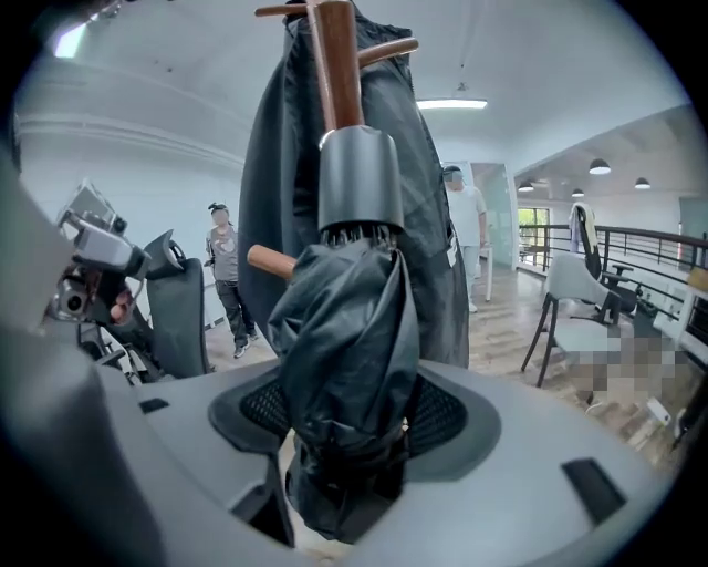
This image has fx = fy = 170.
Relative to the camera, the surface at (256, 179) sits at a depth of 19.8 cm.
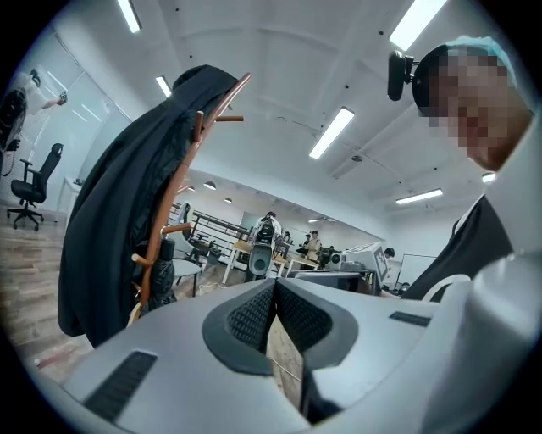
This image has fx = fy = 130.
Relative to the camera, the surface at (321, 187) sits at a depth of 352.8 cm.
